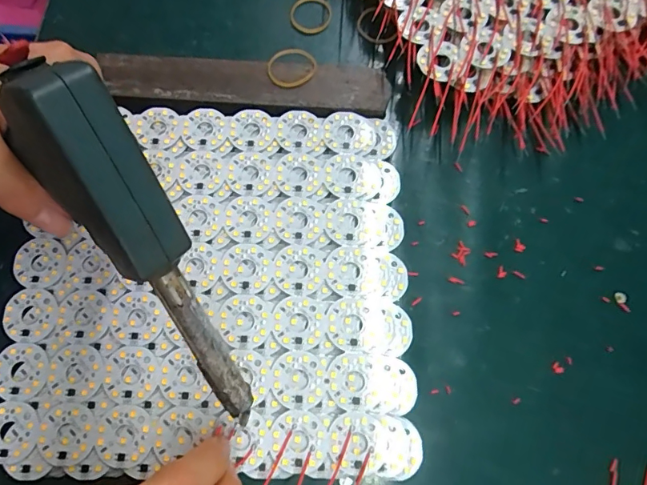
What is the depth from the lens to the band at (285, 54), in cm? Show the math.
Edge pixels: (266, 67), (317, 67)
Real span across the view ~ 3.4 cm
Span in pixels = 317 - 266 = 51 px
Focal length ~ 450 px
Distance from the camera = focal length * real span / span in pixels = 450 * 3.4 / 51 = 30.0 cm
